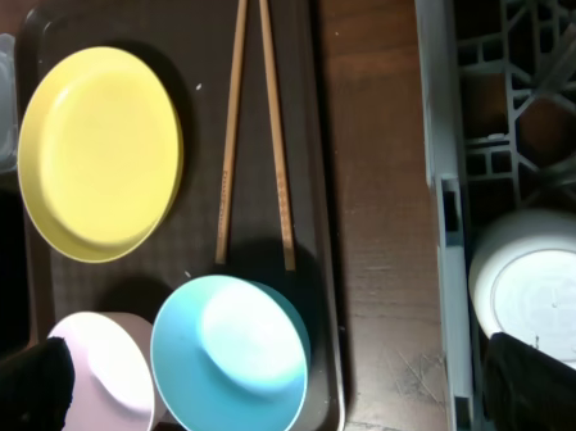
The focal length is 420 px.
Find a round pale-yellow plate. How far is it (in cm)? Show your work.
Location: (100, 136)
Edge pixels: (100, 48), (100, 262)
Size in pixels = 262 - 48 = 214 px
True size ≈ 18.4 cm
Depth = focal length · true size / size in pixels = 420 · 18.4 / 214 = 36.1 cm
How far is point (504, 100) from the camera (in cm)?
24.8
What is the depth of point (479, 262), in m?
0.178
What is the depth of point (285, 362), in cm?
30.8
